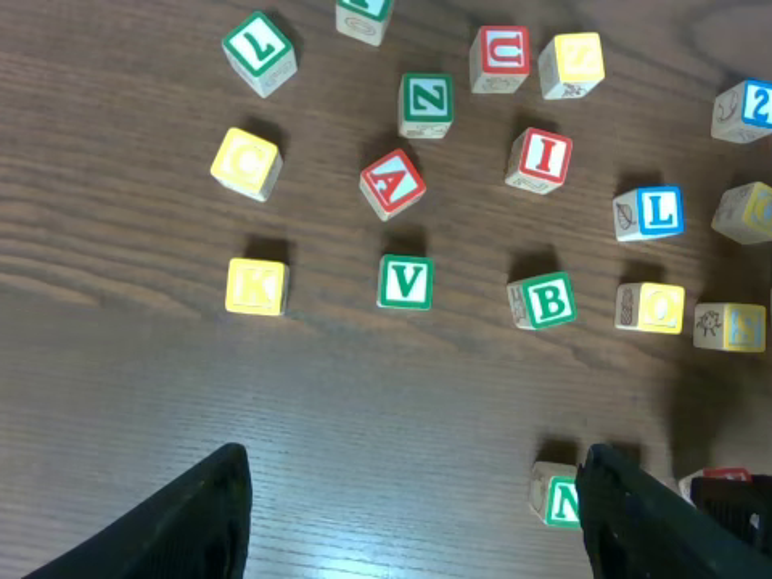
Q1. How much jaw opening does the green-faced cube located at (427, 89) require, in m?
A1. 0.033 metres.

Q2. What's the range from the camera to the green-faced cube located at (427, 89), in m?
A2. 0.312 metres.

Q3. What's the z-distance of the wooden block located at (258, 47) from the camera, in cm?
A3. 30.0 centimetres.

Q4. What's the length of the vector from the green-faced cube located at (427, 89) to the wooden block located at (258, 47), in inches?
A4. 4.0 inches.

